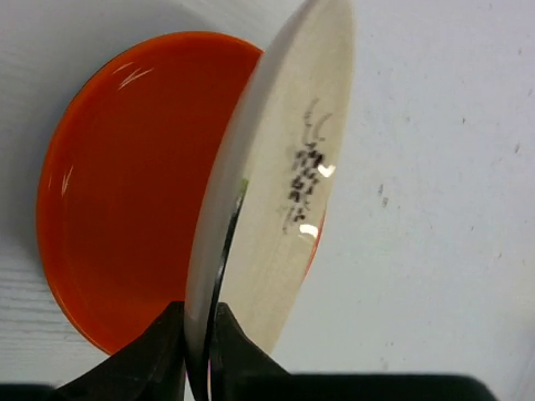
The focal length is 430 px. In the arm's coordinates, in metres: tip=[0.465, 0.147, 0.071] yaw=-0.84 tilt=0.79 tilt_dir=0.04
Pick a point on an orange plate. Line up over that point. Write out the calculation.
Orange plate: pixel (134, 191)
Going straight down, the gripper lands at: (134, 268)
Offset right in the picture ≈ 0.002 m
Offset up in the picture ≈ 0.035 m
Picture right, in the arm's axes = (cos(yaw), sin(yaw)) = (cos(-0.84), sin(-0.84)) = (0.667, -0.745)
Picture up, in the arm's axes = (-sin(yaw), cos(yaw)) = (0.745, 0.667)
Move = offset right × picture right + offset up × picture up = 0.002 × (0.667, -0.745) + 0.035 × (0.745, 0.667) = (0.027, 0.022) m
New position = tip + move = (0.465, 0.147) + (0.027, 0.022) = (0.492, 0.169) m
Length of the move = √(0.027² + 0.022²) = 0.035 m
Already lined up (within 0.02 m)? 0.035 ≥ 0.02, so no
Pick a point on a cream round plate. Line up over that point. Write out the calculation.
Cream round plate: pixel (284, 191)
Going straight down, the gripper lands at: (134, 268)
Offset right in the picture ≈ 0.063 m
Offset up in the picture ≈ 0.032 m
Picture right, in the arm's axes = (cos(yaw), sin(yaw)) = (cos(-0.84), sin(-0.84)) = (0.667, -0.745)
Picture up, in the arm's axes = (-sin(yaw), cos(yaw)) = (0.745, 0.667)
Move = offset right × picture right + offset up × picture up = 0.063 × (0.667, -0.745) + 0.032 × (0.745, 0.667) = (0.066, -0.026) m
New position = tip + move = (0.465, 0.147) + (0.066, -0.026) = (0.531, 0.121) m
Length of the move = √(0.066² + (-0.026)²) = 0.071 m
Already lined up (within 0.02 m)? 0.071 ≥ 0.02, so no
